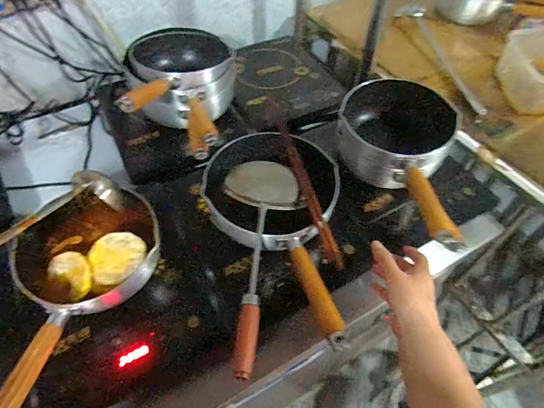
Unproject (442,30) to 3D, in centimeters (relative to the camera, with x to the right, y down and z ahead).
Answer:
(44.3, -45.2, 95.4)

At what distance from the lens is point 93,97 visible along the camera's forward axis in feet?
3.107

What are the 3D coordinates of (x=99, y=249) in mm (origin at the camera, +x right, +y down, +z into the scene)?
(-252, 66, 531)

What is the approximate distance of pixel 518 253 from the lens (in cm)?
140.6

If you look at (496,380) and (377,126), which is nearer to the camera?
(377,126)

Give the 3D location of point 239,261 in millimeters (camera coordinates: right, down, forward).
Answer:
(-55, 96, 606)

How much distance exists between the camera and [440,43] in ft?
3.035

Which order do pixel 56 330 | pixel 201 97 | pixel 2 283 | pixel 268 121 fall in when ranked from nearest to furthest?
pixel 56 330
pixel 2 283
pixel 201 97
pixel 268 121

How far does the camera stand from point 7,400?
38.2 centimetres

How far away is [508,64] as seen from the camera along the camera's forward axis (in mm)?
824

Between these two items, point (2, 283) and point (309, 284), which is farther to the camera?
point (2, 283)

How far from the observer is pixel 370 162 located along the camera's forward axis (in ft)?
2.238

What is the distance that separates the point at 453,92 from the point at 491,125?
0.404ft

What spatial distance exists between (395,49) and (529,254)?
39.70 inches

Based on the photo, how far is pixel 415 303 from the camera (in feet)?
1.341

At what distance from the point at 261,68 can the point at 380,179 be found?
1.422ft

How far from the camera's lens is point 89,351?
531 millimetres

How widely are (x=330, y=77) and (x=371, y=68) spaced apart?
0.377 feet

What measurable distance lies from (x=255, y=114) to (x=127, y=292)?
1.537 feet

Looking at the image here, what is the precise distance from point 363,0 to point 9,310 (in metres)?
1.070

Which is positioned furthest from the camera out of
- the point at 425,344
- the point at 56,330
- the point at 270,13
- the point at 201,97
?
the point at 270,13

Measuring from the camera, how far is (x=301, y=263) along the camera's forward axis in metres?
0.505
